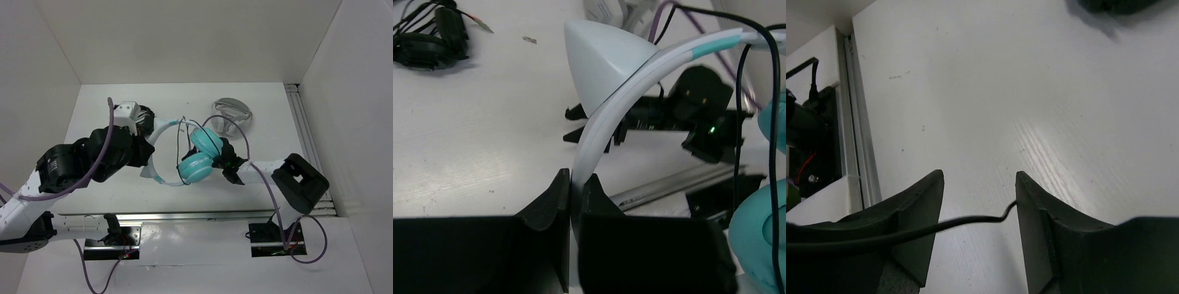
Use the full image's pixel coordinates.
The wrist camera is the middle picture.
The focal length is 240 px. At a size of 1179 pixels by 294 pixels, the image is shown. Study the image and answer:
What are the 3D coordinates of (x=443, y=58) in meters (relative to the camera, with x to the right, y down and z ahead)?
(-0.263, -0.164, 0.431)

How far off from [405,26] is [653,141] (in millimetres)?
549

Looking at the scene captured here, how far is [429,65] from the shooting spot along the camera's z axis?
430 mm

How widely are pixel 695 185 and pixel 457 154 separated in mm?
537

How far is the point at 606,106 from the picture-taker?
0.366 ft

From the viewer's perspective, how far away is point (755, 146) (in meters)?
0.334

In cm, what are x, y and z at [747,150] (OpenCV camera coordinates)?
(22.5, 0.2, 34.0)

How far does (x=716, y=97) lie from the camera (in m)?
0.293

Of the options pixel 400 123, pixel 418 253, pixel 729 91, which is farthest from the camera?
pixel 400 123

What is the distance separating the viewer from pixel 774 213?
0.143 meters

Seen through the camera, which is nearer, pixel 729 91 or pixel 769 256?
pixel 769 256

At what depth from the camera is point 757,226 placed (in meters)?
0.145

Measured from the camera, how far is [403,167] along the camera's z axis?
432mm

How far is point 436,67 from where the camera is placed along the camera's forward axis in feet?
1.469

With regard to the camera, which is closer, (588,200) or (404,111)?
(588,200)

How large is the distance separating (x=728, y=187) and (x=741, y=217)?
486 mm

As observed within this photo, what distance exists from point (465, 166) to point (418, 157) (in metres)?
0.082
